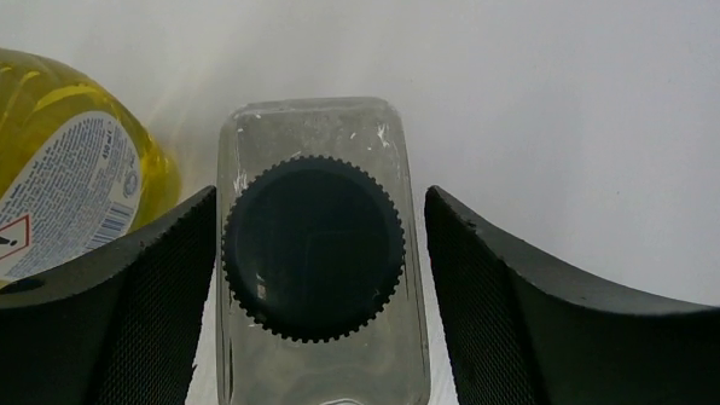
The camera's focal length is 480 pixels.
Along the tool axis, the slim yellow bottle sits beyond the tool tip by 15 millimetres.
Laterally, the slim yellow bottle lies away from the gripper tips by 93 millimetres left.
